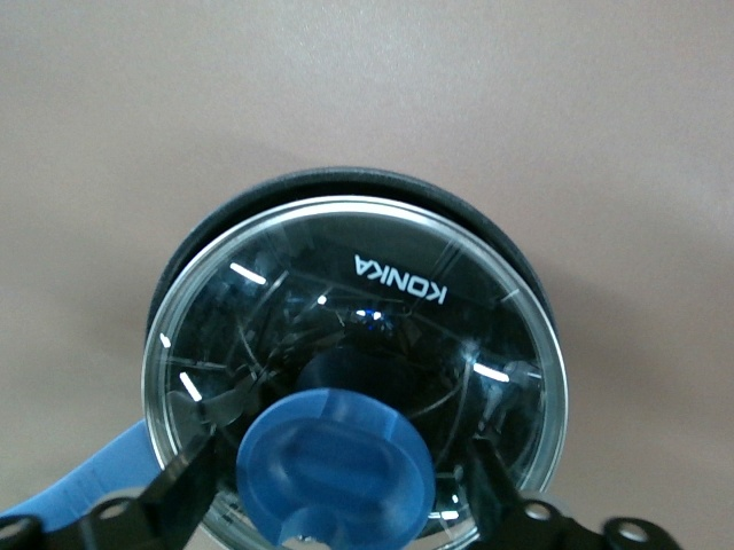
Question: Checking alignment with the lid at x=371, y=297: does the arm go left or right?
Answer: right

